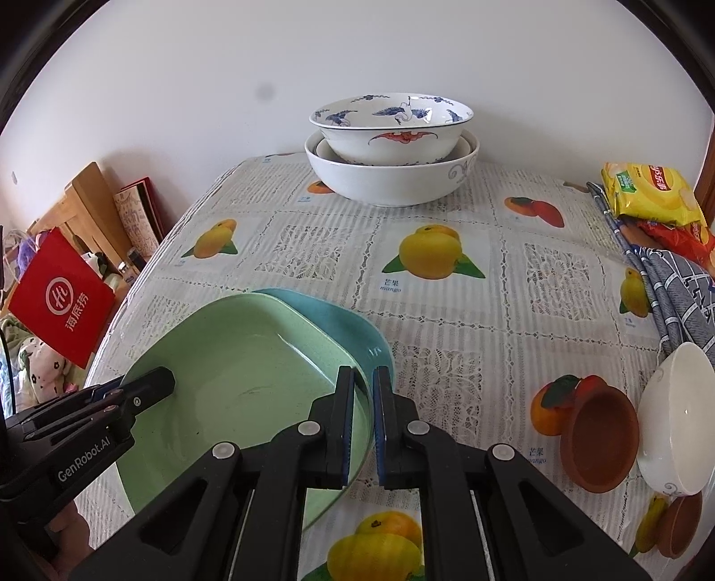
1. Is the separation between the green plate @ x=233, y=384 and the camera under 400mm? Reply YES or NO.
YES
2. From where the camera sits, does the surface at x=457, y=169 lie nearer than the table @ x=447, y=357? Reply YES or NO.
NO
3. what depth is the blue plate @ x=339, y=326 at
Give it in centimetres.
About 16.9cm from the camera.
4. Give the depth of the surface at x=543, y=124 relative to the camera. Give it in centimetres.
It's 28.3cm away.
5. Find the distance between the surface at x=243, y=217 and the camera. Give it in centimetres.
The surface at x=243, y=217 sits about 30.9cm away.
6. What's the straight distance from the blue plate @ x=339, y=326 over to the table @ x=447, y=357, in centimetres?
That's roughly 7.9cm.
